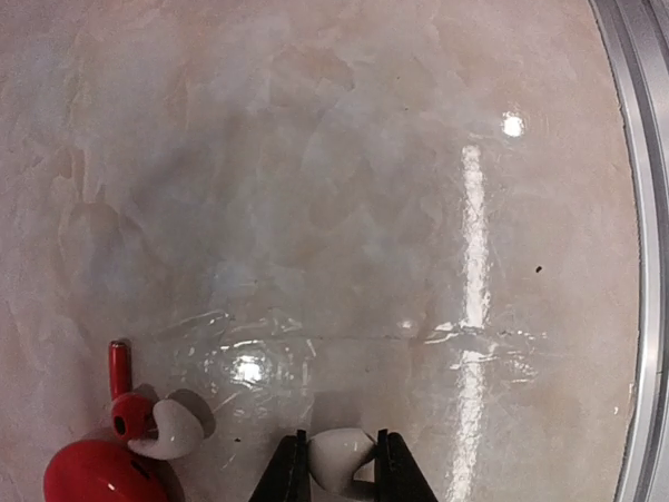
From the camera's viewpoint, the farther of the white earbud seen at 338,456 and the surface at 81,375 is the surface at 81,375.
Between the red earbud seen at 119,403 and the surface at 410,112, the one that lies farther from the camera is the surface at 410,112.
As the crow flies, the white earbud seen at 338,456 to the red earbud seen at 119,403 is 69 millimetres.
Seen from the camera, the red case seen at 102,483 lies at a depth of 94 millimetres.
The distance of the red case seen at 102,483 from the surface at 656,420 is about 202 millimetres.
